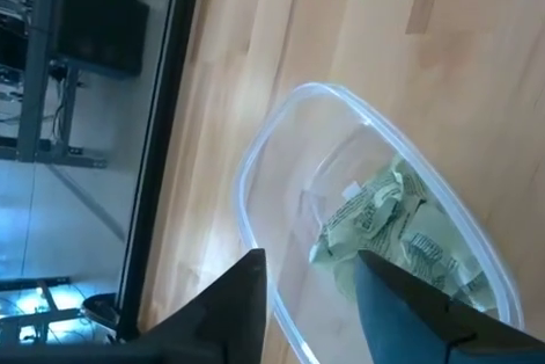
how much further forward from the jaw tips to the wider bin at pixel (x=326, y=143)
13 centimeters

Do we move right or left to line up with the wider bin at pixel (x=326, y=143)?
right

